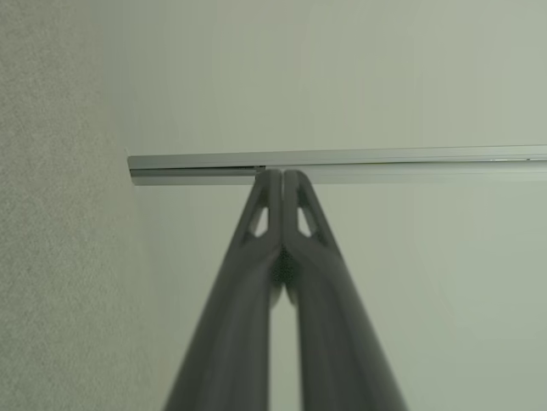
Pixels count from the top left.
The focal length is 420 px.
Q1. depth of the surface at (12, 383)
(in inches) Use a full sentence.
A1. The distance between the lens and the surface at (12, 383) is 9.6 inches.

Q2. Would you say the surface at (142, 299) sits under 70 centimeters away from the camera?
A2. Yes.

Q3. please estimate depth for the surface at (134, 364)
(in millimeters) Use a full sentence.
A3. The surface at (134, 364) appears at a camera distance of 427 millimeters.

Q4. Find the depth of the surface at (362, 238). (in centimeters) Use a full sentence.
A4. The camera sees the surface at (362, 238) at a depth of 85.1 centimeters.

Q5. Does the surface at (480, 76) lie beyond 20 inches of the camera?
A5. Yes.

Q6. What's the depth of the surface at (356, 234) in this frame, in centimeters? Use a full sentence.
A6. The camera is separated from the surface at (356, 234) by 84.6 centimeters.

